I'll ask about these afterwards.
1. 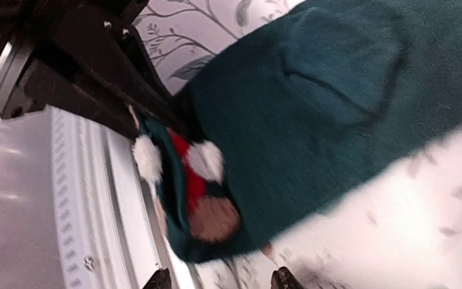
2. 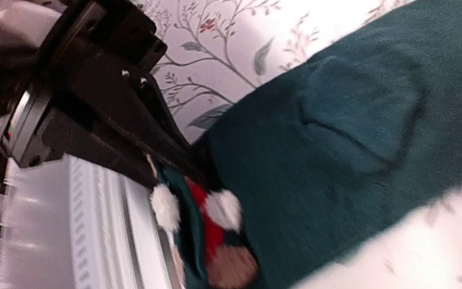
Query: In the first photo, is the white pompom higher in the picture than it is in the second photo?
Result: yes
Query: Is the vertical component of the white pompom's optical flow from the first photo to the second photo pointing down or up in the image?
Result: down
